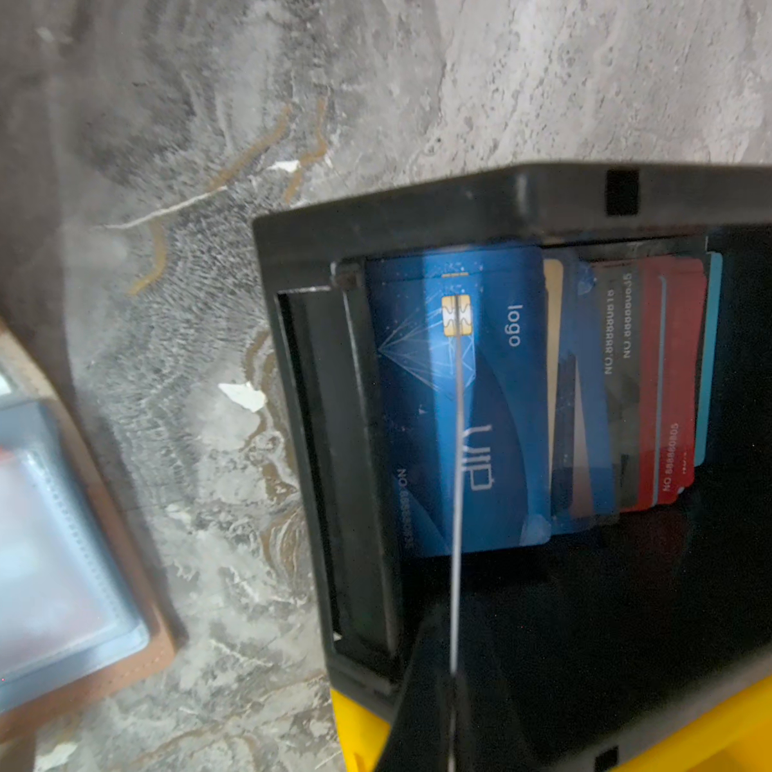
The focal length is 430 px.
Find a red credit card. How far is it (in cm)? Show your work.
Position in the image: (688, 282)
Edges: (672, 502), (688, 259)
Span in the image = sqrt((688 - 672)**2 + (502 - 259)**2) = 244 px
Real span ~ 9.0 cm
Depth = focal length * real span / span in the image = 430 * 9.0 / 244 = 15.9 cm
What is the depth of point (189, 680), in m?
0.140
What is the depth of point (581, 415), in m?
0.148
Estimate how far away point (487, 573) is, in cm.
14.6
